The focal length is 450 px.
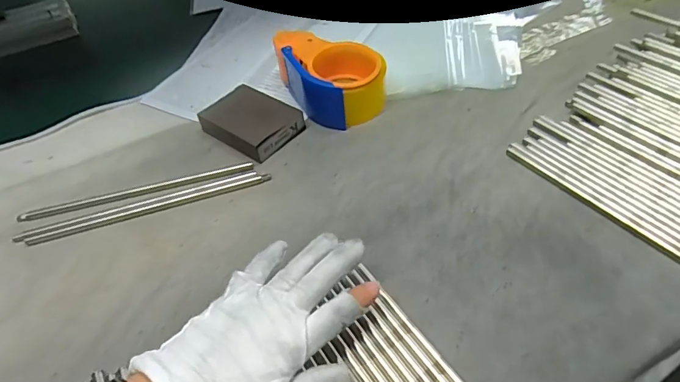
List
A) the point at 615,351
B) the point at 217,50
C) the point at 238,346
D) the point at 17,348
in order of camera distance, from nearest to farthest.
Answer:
the point at 238,346 → the point at 615,351 → the point at 17,348 → the point at 217,50

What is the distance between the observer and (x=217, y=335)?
10.42 inches

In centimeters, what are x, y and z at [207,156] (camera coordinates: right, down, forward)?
(-14.2, -3.7, 47.7)

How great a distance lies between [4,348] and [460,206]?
0.377 metres

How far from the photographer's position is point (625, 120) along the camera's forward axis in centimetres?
43.3

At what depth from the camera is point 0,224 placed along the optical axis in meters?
0.421

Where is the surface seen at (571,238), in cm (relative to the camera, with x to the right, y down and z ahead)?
(18.7, 3.8, 36.0)

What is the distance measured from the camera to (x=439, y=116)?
482mm

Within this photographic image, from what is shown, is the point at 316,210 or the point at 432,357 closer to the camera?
the point at 432,357

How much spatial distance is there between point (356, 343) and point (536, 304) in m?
0.134

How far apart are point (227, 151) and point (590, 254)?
35.3 centimetres

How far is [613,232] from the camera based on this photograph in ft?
1.186

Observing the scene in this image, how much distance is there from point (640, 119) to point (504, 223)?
0.189 m

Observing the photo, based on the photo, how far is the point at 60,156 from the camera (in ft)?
1.658

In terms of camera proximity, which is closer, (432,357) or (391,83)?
(432,357)

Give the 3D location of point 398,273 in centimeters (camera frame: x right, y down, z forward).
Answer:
(4.7, 6.5, 35.2)

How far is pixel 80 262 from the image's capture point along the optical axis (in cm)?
39.0

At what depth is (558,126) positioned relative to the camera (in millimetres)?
450

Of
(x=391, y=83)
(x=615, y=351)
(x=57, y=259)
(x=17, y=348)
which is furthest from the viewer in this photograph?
(x=391, y=83)

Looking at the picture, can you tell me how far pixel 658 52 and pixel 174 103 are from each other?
552mm

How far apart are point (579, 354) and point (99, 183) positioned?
464 millimetres

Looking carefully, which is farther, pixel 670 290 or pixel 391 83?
pixel 391 83

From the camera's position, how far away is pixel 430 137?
18.14 inches
